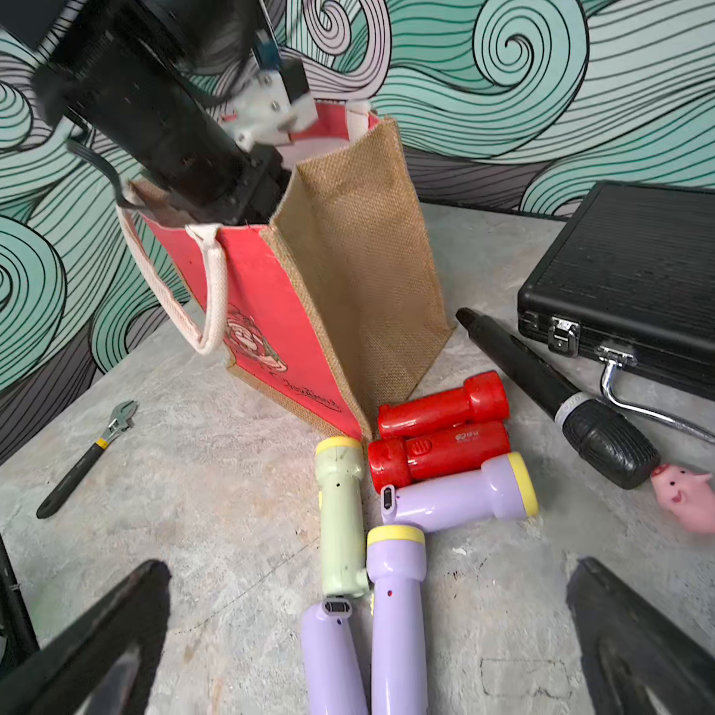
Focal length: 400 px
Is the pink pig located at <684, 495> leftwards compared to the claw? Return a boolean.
False
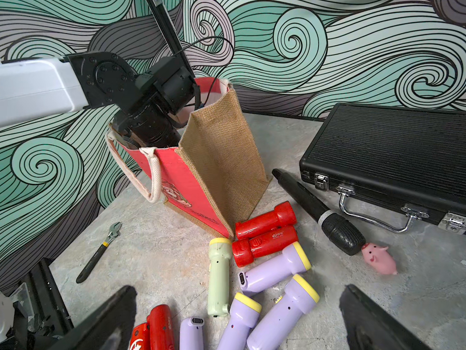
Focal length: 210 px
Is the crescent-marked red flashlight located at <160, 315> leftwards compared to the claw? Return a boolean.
True
